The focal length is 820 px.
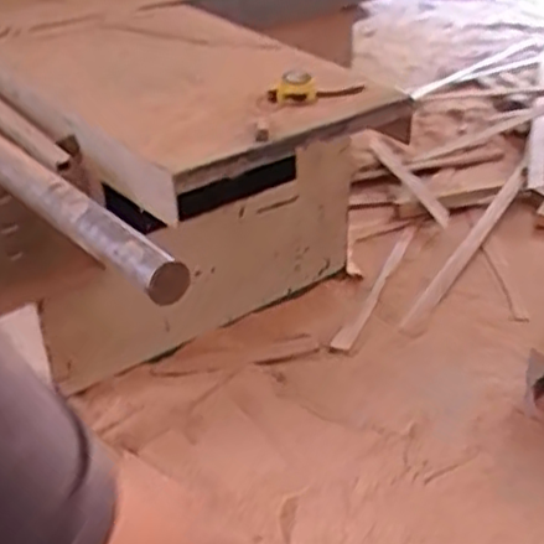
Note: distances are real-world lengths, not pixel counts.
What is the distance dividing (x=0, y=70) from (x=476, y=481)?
1221 mm

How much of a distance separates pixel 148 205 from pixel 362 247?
67.21 inches

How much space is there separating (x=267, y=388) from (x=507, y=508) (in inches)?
25.16

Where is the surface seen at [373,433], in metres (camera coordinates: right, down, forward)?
(0.216, 0.342, 1.721)

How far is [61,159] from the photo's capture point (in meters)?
1.077

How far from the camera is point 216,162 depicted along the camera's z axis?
1.064 meters

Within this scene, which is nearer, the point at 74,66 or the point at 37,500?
the point at 37,500

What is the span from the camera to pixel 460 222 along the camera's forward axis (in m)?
2.755

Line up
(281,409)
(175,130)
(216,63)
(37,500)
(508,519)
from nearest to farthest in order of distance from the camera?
(37,500) → (175,130) → (216,63) → (508,519) → (281,409)

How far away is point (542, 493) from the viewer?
5.478 ft

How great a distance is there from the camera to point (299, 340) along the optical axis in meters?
2.160

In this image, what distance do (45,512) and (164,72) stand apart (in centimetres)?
123.4

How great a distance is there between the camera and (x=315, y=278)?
2.299m

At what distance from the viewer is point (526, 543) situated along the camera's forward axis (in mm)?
1566

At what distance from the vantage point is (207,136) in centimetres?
115.9

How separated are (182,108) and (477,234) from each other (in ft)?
5.305

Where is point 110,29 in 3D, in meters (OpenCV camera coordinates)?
(-0.276, -0.417, 1.460)

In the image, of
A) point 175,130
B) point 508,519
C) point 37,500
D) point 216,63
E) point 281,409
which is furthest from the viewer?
point 281,409

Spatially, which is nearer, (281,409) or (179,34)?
(179,34)

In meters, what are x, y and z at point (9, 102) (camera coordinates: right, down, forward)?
(-0.381, -0.246, 1.240)

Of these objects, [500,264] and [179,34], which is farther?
[500,264]

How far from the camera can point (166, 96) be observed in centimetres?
130.1

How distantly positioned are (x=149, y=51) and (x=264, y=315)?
941mm
